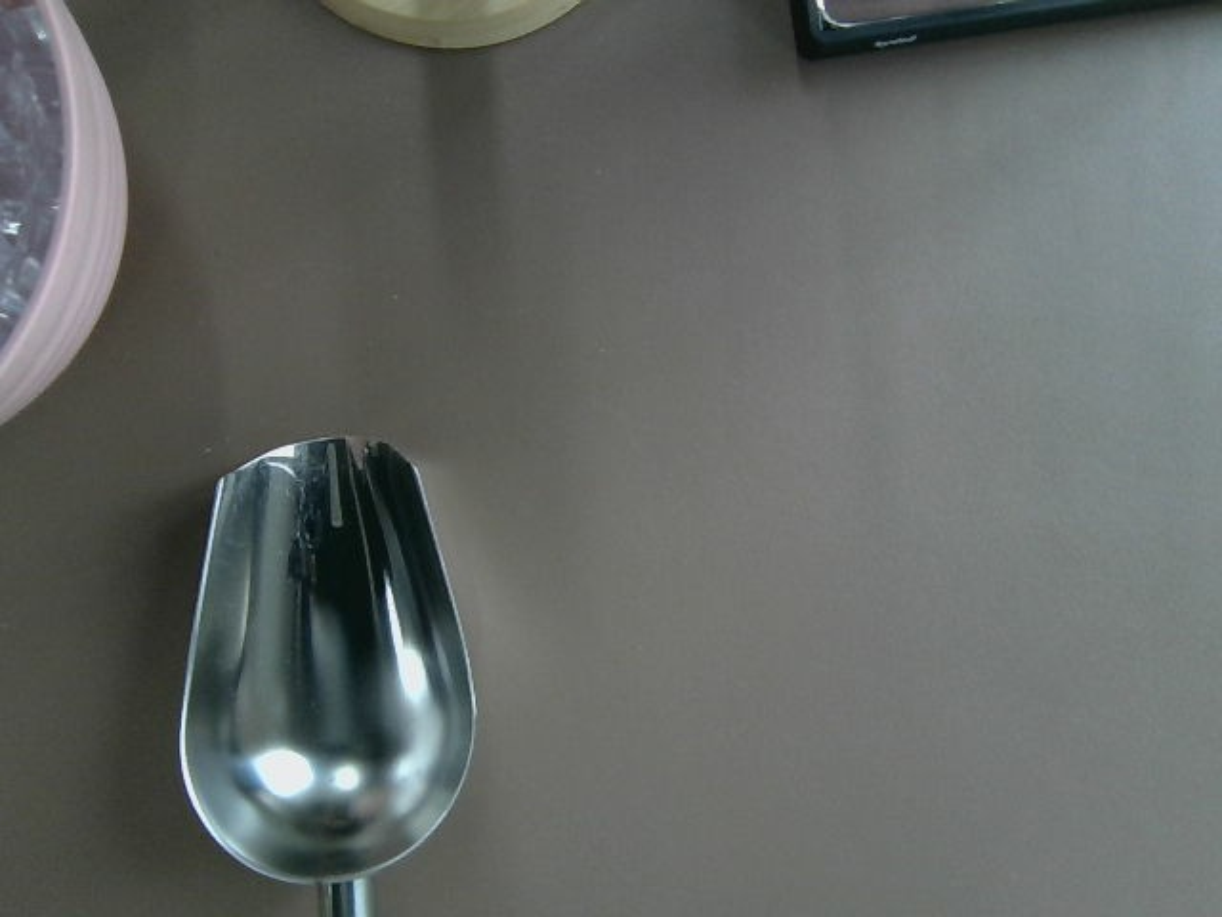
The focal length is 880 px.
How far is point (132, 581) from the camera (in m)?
0.327
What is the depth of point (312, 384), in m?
0.329
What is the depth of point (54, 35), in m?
0.230
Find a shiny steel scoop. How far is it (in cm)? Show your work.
Pixel: (329, 702)
Edge pixels: (308, 881), (361, 441)
Apparent span = √((361 - 308)² + (881 - 441)²) = 443 px
True span ≈ 15.0 cm
Depth = focal length × true span / apparent span = 880 × 15.0 / 443 = 29.8 cm
